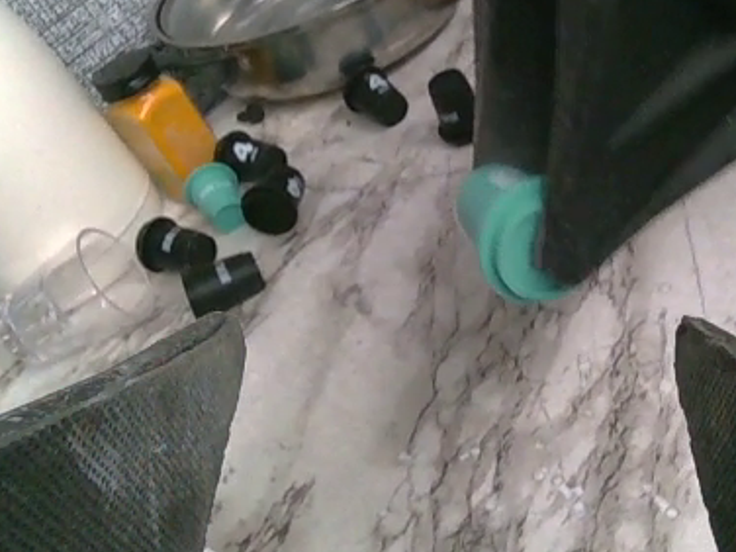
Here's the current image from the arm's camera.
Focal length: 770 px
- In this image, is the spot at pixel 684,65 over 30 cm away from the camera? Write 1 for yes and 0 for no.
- 0
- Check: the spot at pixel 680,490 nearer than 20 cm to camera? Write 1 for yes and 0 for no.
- 0
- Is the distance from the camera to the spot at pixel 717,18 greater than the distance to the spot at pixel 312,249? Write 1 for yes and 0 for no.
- 0
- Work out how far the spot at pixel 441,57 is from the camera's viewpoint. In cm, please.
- About 57.6 cm.
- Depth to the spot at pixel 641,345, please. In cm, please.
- Its depth is about 33.8 cm.
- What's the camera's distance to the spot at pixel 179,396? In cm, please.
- Its depth is about 12.3 cm.
